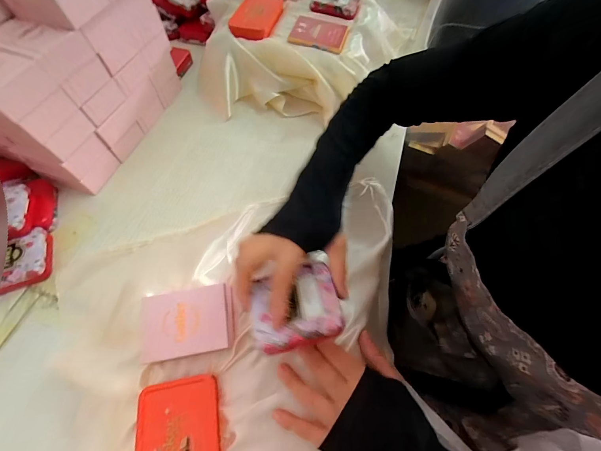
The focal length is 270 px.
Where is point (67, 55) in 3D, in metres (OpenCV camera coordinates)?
(-0.277, -0.202, 0.324)

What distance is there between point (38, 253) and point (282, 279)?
0.333 m

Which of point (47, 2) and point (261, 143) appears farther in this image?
point (261, 143)

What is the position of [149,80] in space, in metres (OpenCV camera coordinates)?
(-0.251, -0.242, 0.453)

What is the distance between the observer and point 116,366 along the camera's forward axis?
10.77 inches

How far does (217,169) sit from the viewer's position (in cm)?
44.7

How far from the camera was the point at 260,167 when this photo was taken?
1.476ft

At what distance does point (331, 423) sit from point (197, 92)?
1.770 ft

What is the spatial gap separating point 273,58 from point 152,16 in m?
0.191

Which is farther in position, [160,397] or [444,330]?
[444,330]

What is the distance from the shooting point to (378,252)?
1.225 feet

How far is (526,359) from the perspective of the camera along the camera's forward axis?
0.248m

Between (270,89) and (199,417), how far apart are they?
18.74 inches

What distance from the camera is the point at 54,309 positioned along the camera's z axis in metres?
0.337

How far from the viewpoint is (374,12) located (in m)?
0.547

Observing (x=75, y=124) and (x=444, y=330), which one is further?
(x=444, y=330)

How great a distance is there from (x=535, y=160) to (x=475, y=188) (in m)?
0.591

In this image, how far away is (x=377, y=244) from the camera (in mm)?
374

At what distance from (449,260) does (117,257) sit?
438 mm

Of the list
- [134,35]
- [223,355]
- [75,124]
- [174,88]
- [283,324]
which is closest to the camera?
[283,324]

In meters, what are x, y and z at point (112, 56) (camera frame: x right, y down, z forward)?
(-0.262, -0.234, 0.377)

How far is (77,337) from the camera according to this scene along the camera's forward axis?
0.310 metres

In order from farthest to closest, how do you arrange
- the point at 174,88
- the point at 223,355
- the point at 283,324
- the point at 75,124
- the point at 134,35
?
1. the point at 174,88
2. the point at 134,35
3. the point at 75,124
4. the point at 223,355
5. the point at 283,324
